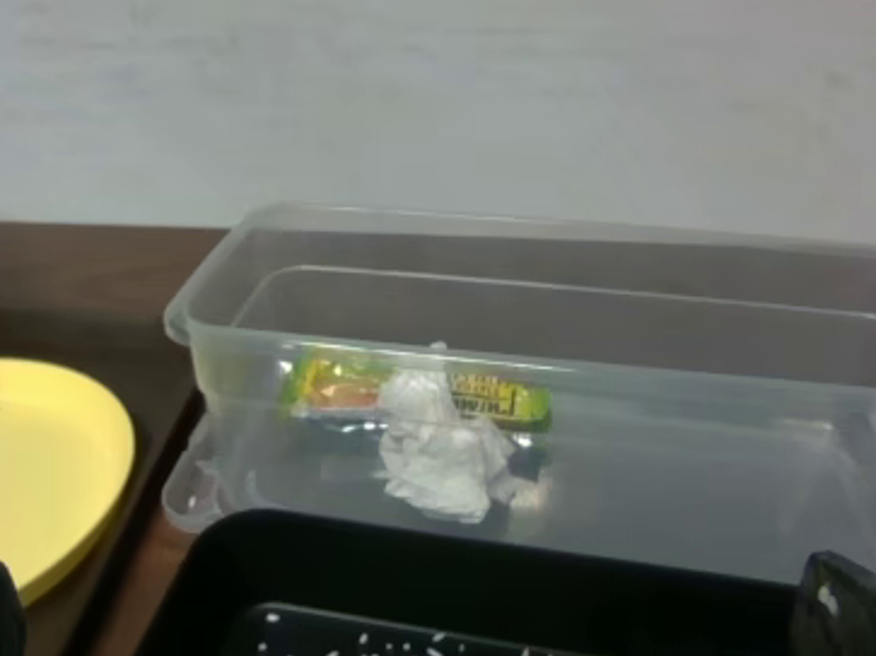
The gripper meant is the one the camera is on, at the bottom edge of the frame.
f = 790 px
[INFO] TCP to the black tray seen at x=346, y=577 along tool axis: 6 inches.
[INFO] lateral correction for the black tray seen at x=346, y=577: Left.
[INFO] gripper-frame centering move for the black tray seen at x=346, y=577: Left: 1 inch and down: 5 inches.
